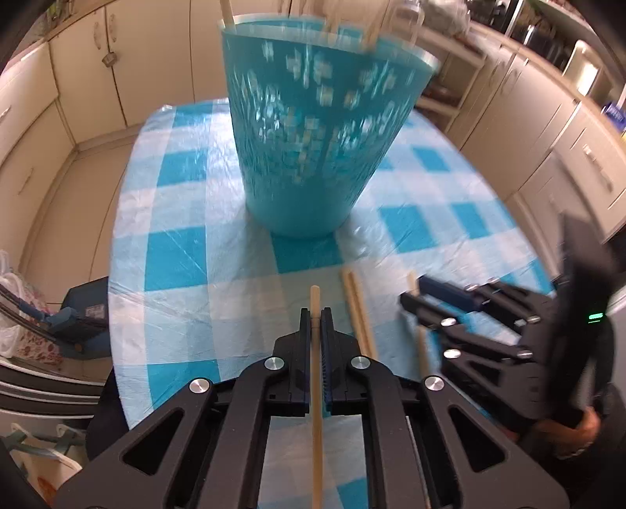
Query: Camera-to-spot at x=314, y=147 range? Round it. Use a full sentence.
Result: The range from the camera to the spot at x=314, y=147 is 11cm.
Query: I want to know how far the spot at x=187, y=141 is from the camera. Round it. Use a full sentence.
Result: The camera sees the spot at x=187, y=141 at a depth of 24cm.
Query: The spot at x=493, y=219 or the spot at x=440, y=105, farther from camera? Use a full sentence.
Result: Between the spot at x=493, y=219 and the spot at x=440, y=105, the object deeper in the scene is the spot at x=440, y=105.
Query: Tell me how far into the scene the spot at x=309, y=291 sits, measured from the camera. Round it. Use a full sentence.
Result: The spot at x=309, y=291 sits 18cm from the camera.
